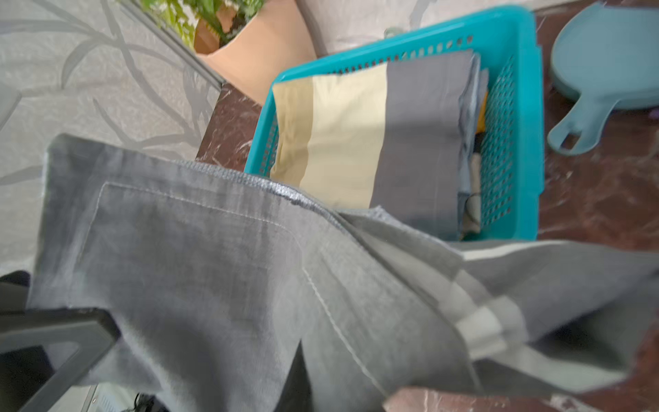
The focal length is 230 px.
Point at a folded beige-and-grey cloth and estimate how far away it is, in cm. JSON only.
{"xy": [356, 136], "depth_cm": 34.8}
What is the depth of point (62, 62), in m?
0.476
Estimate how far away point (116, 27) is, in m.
0.537
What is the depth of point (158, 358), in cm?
12.7
